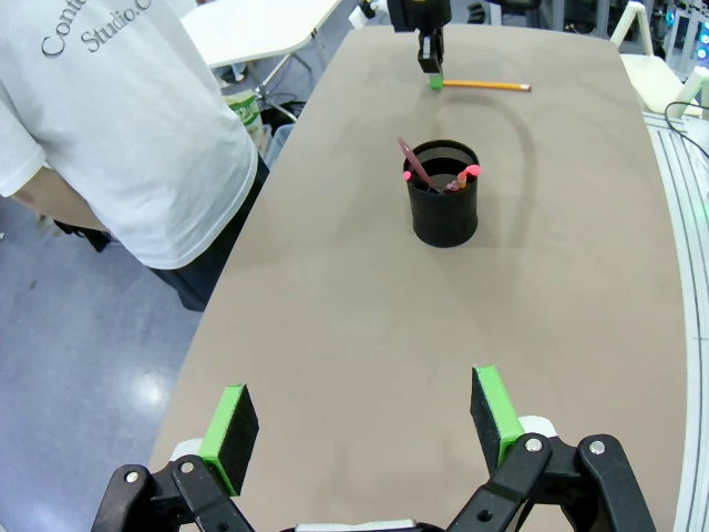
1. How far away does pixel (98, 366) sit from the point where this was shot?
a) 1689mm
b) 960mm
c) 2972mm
a
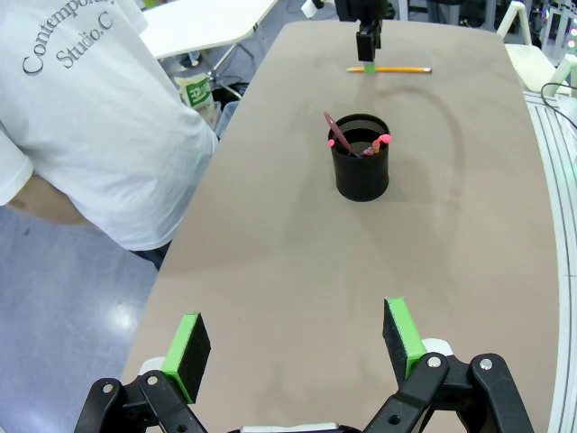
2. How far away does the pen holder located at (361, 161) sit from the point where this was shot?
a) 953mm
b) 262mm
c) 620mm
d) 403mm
d
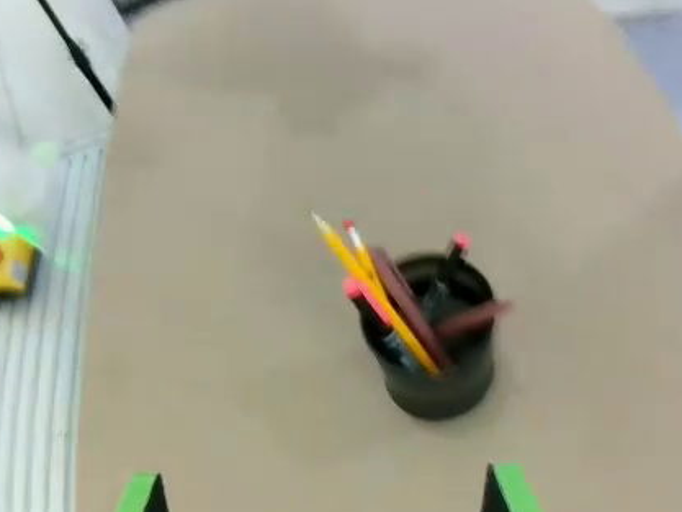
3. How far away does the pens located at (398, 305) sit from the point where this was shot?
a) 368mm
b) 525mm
a
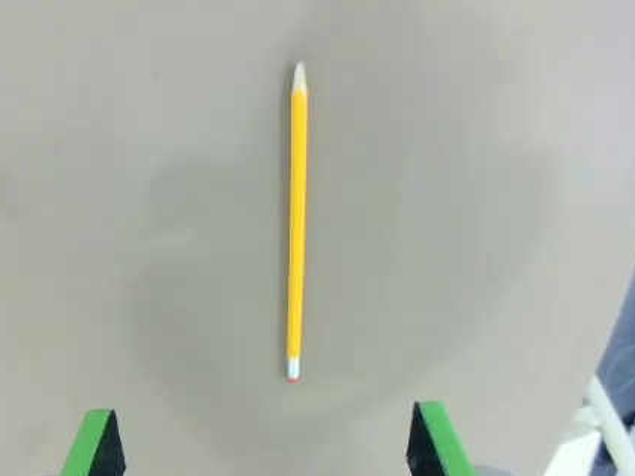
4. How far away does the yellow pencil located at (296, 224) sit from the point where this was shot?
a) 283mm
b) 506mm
a
